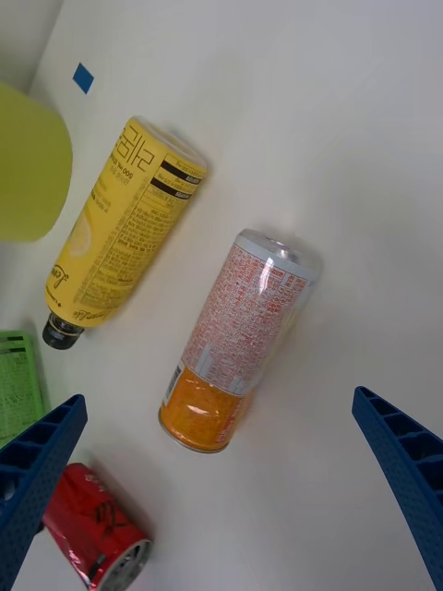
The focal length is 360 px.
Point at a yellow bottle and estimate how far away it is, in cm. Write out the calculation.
Location: (124, 237)
Edges: (76, 222), (152, 261)
Span in the image = √((152 − 76)² + (261 − 222)²) = 85 px
True span ≈ 6.4 cm
Depth = focal length × true span ÷ span in the image = 360 × 6.4 ÷ 85 = 27.1 cm
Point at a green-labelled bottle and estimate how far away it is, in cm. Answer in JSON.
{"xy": [17, 387], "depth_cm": 37.1}
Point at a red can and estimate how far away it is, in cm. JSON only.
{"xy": [95, 536], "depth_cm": 26.9}
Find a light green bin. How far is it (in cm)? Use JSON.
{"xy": [27, 163], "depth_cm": 35.3}
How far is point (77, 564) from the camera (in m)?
0.262
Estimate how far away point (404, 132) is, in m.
0.201
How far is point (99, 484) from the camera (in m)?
0.325
